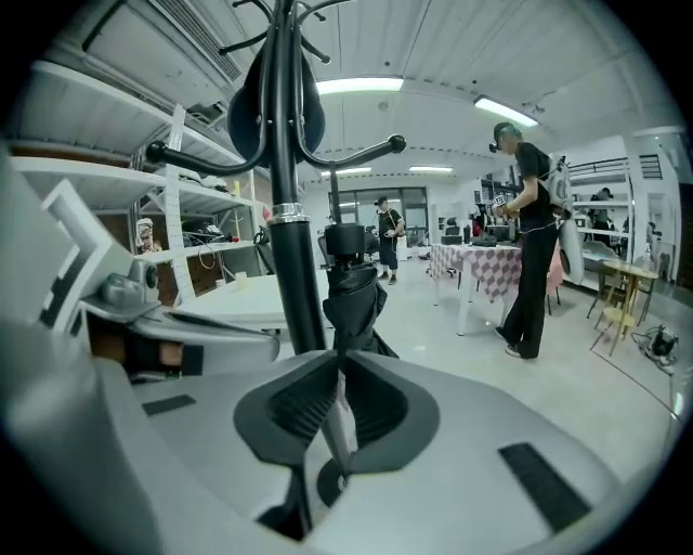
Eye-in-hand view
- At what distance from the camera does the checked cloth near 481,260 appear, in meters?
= 1.089
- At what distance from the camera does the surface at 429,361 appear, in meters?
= 1.094
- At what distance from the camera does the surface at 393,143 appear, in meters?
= 0.147
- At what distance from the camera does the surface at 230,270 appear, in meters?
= 1.822
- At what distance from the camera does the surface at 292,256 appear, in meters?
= 0.173
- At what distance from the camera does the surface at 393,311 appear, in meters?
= 1.984
